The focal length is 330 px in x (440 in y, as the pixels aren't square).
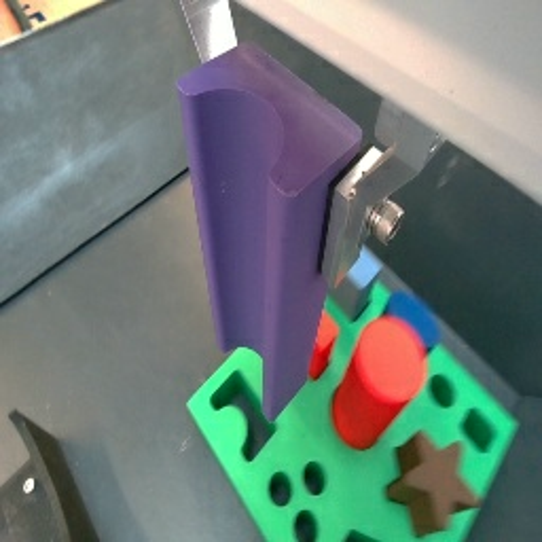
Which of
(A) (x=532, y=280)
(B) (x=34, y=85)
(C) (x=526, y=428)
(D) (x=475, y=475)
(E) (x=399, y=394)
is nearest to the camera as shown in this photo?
(E) (x=399, y=394)

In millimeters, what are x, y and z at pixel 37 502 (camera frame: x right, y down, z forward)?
(-223, 171, 321)

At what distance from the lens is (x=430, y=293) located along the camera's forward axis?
0.417 m

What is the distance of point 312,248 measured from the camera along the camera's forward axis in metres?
0.125

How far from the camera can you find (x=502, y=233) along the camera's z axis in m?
0.330

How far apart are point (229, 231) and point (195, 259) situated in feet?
1.004

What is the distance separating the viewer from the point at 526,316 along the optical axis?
1.128 feet

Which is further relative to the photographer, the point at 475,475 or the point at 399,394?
the point at 475,475

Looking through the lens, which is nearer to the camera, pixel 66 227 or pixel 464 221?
pixel 464 221

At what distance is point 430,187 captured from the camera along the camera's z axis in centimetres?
36.5

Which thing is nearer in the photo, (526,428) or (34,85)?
(526,428)

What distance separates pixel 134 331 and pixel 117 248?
0.107m

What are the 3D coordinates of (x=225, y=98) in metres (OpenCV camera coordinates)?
(-0.014, -0.047, 0.119)

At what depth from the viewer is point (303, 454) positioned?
30.4 cm

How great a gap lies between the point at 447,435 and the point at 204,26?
0.330 m

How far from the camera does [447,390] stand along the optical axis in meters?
0.342

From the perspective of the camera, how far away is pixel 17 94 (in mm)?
425

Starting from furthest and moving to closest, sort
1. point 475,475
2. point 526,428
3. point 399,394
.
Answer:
point 526,428
point 475,475
point 399,394

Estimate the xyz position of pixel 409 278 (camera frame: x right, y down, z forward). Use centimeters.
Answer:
(19.0, 0.7, 43.2)

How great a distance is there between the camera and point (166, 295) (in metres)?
0.433

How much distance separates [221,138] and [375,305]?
29.0 centimetres

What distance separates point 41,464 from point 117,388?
0.318ft

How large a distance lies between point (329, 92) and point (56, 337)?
41.5cm
